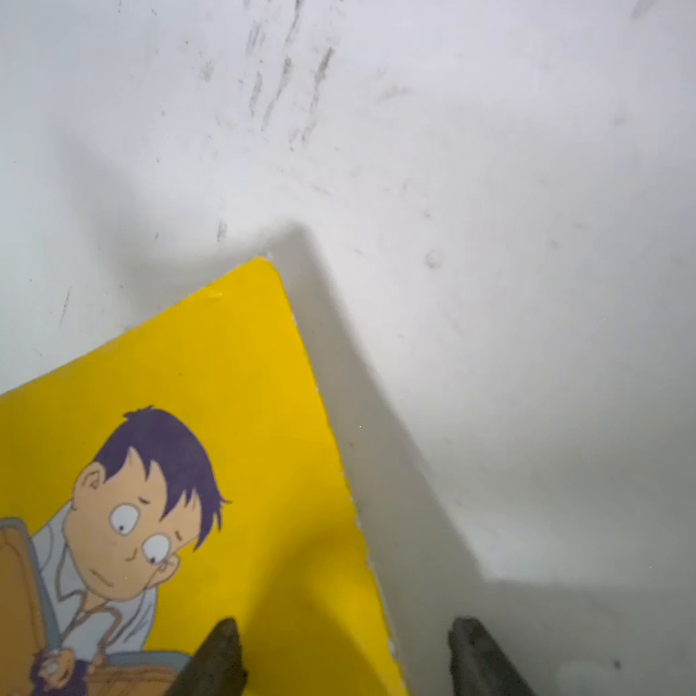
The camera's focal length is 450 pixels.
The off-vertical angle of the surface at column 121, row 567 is 68°.
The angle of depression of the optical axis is 55°.
